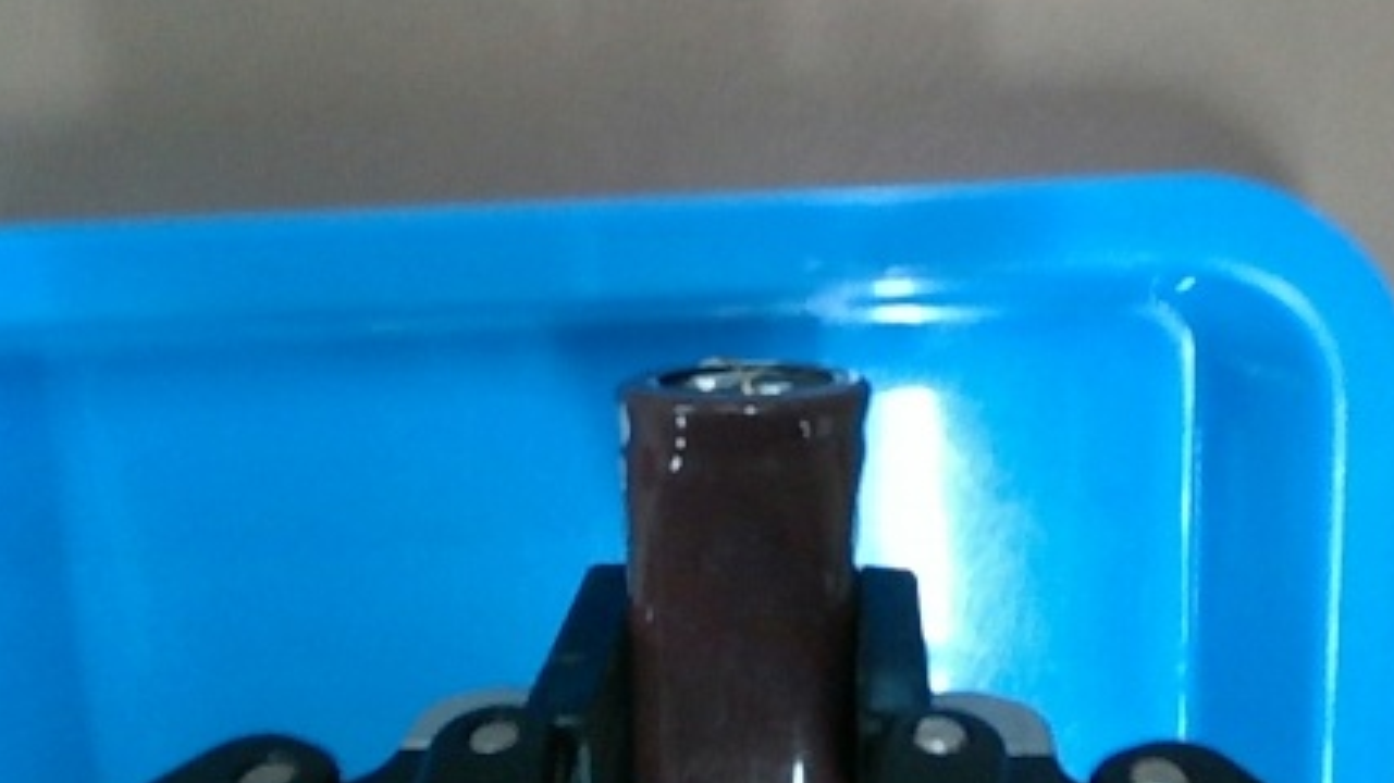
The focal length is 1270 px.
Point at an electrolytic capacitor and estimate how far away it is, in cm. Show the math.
Position in the image: (742, 523)
Opposite edges: (632, 652), (854, 660)
Span in pixels = √((854 - 632)² + (660 - 652)²) = 222 px
Real span ≈ 2.4 cm
Depth = focal length · real span / span in pixels = 1270 · 2.4 / 222 = 13.7 cm
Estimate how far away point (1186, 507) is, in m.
0.22
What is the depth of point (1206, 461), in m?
0.21
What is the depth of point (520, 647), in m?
0.21
